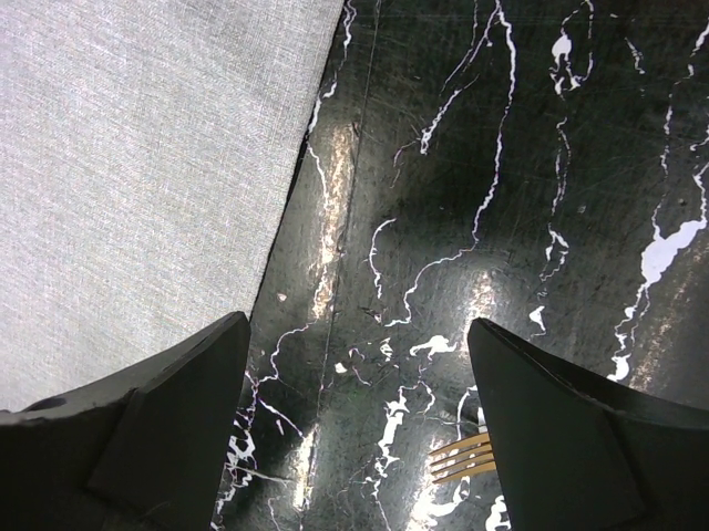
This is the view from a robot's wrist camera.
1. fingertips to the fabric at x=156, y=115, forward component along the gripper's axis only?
0.113 metres.
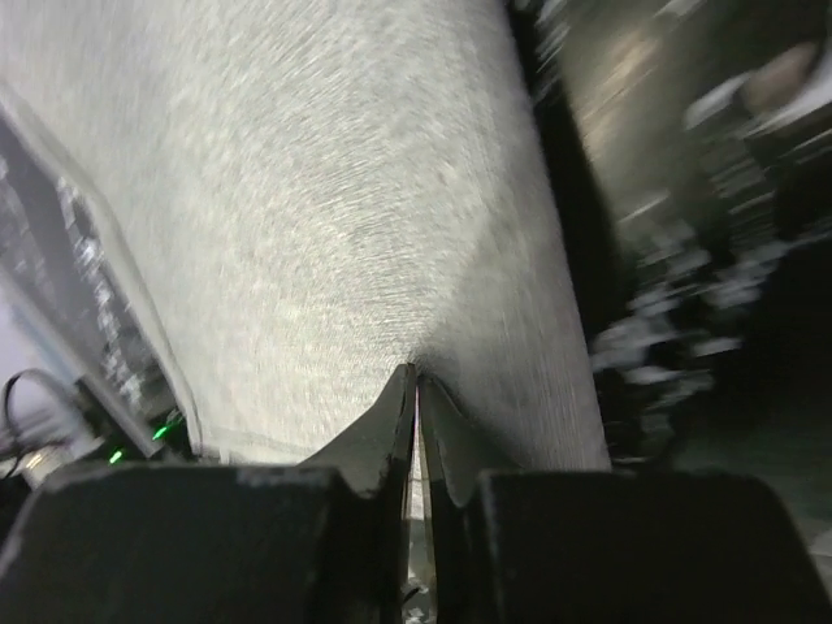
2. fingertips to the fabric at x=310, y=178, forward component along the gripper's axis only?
0.043 metres.
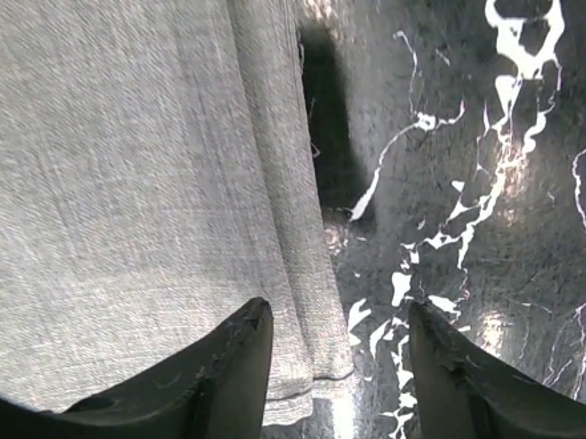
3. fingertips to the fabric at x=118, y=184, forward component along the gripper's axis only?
0.030 metres.
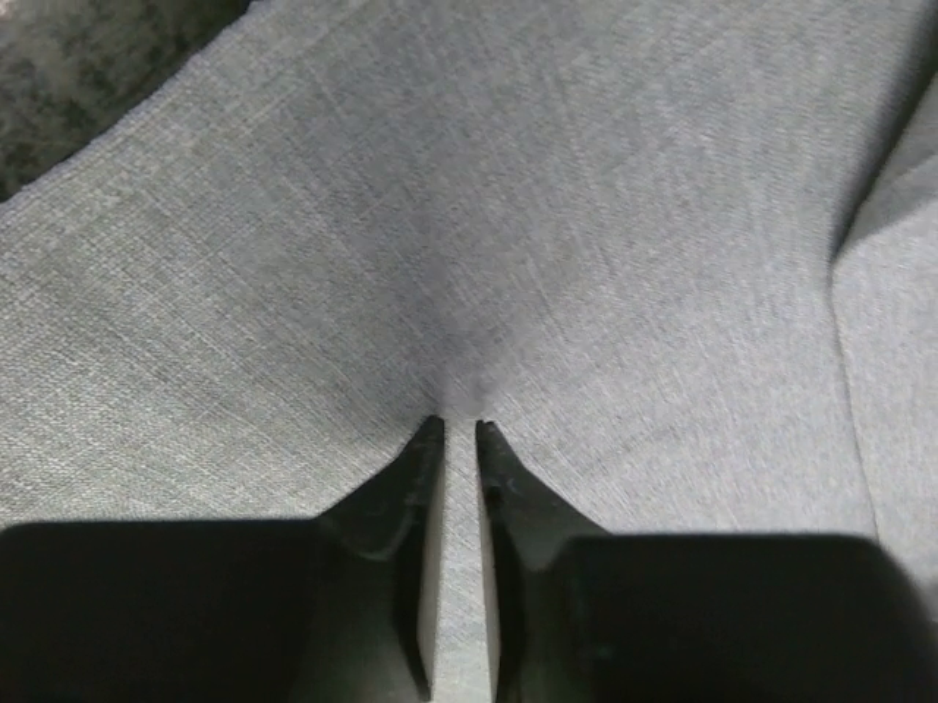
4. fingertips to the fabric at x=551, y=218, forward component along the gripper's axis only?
0.024 metres.
